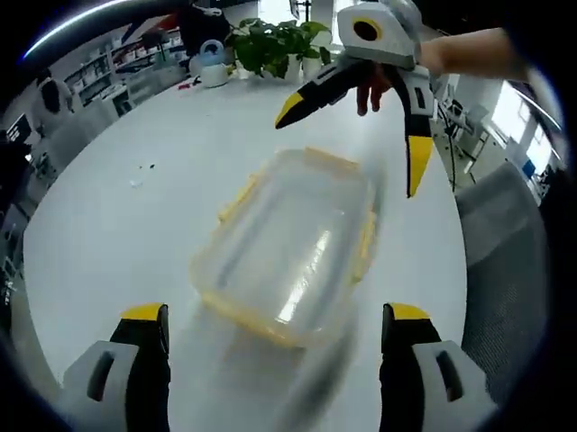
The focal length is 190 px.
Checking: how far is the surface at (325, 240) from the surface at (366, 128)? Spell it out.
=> Thirty-four centimetres.
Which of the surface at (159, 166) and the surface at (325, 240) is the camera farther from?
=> The surface at (159, 166).
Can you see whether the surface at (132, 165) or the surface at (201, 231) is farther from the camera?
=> The surface at (132, 165).
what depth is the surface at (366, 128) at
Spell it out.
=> Forty centimetres.
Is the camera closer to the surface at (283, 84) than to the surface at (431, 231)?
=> No.
